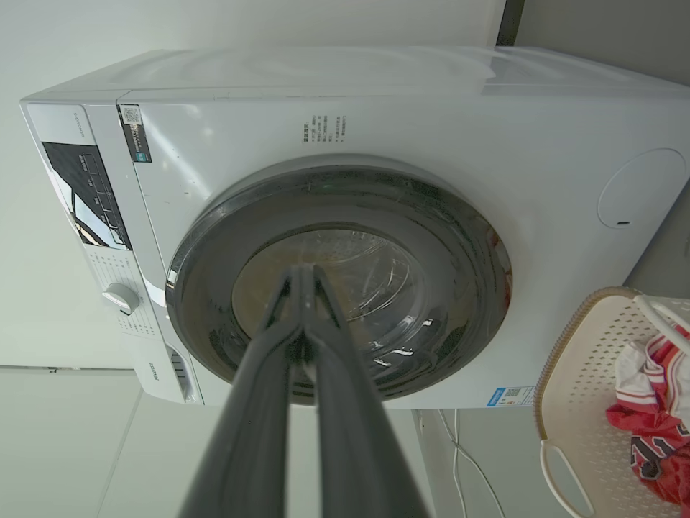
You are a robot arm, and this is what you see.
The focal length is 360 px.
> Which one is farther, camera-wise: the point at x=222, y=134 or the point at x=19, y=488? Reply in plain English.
The point at x=19, y=488 is the more distant one.
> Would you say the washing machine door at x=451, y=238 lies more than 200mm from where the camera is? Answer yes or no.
yes
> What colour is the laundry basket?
Cream or beige
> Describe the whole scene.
A front-loading washing machine with a round, dark-rimmed door fills most of the view, and it appears turned on its side because of the camera's angle. A perforated basket holding clothes sits at the lower right. A dark gripper reaches in from the bottom edge, in front of the machine's door.
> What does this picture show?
It shows a gripper in front of a front-loading washing machine, with a basket of clothes nearby.
